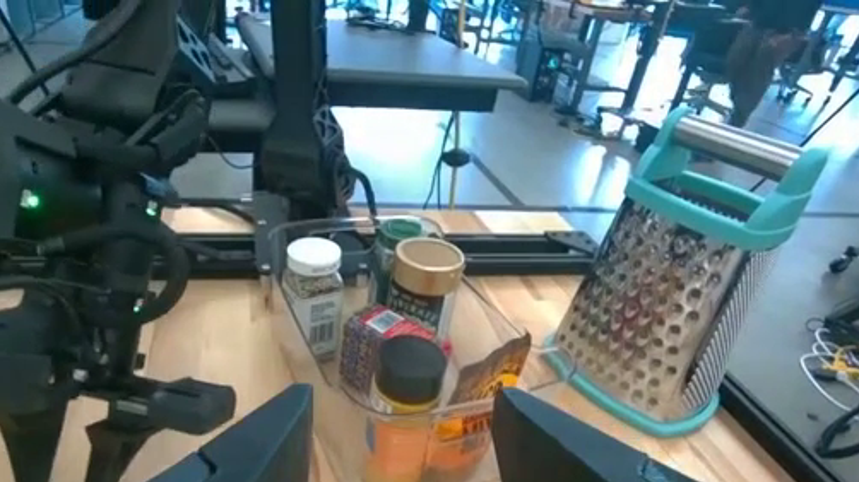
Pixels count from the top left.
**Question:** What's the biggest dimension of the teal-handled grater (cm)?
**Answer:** 25 cm

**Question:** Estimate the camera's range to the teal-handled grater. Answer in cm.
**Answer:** 47 cm

